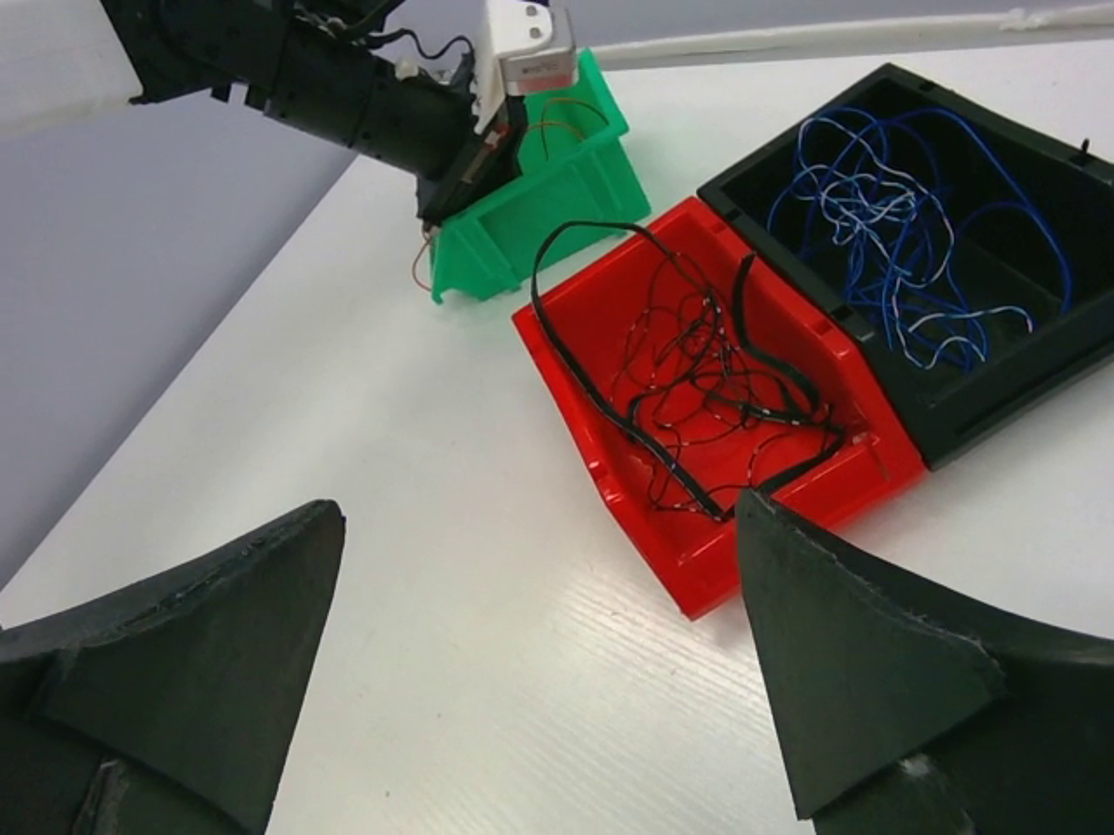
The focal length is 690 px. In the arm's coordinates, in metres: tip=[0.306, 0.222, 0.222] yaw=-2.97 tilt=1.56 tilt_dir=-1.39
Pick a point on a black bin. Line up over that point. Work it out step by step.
Black bin: at (1027, 392)
Spot straight below the gripper: (758, 738)
Gap right in the image ~ 0.143 m
Gap up in the image ~ 0.108 m
Image right, in the arm's axes = (cos(yaw), sin(yaw)) = (cos(-2.97), sin(-2.97)) = (-0.985, -0.171)
Image up, in the arm's axes = (-sin(yaw), cos(yaw)) = (0.171, -0.985)
Move = gap right * image right + gap up * image up = 0.143 * (-0.985, -0.171) + 0.108 * (0.171, -0.985) = (-0.122, -0.131) m
Target = tip + move = (0.306, 0.222) + (-0.122, -0.131) = (0.184, 0.091) m
Distance to move = sqrt((-0.122)**2 + (-0.131)**2) = 0.179 m
Lined up already (within 0.02 m)? 0.179 >= 0.02, so no
